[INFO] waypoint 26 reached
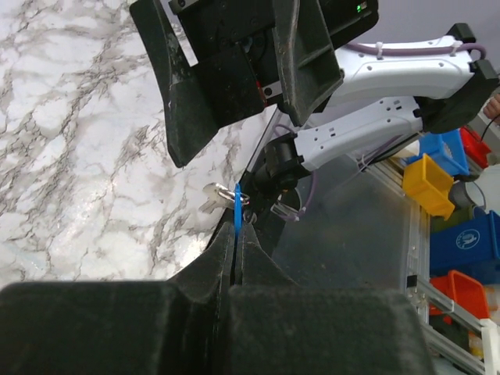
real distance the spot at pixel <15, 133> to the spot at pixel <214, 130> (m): 0.411
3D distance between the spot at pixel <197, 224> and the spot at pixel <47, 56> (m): 0.396
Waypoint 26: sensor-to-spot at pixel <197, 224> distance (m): 0.552
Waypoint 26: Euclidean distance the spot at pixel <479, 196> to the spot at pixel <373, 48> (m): 2.698
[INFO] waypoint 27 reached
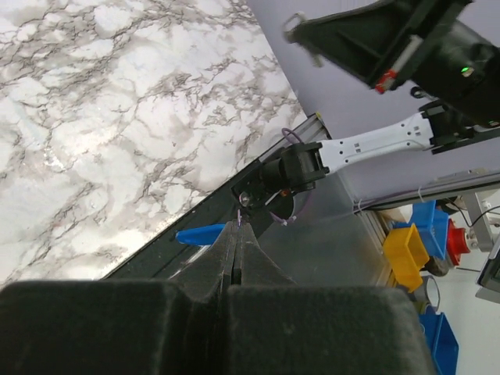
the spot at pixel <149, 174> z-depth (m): 0.487
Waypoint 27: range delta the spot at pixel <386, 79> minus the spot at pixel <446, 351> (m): -1.809
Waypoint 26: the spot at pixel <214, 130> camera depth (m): 0.219
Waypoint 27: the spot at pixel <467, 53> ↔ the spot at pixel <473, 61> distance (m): 0.009
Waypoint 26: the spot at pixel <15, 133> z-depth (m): 0.458
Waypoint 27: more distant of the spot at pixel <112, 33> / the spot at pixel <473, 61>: spot at pixel <112, 33>
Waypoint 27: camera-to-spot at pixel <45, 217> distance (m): 0.380
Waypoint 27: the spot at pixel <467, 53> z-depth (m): 0.246
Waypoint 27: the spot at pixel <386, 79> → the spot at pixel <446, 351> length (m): 2.483
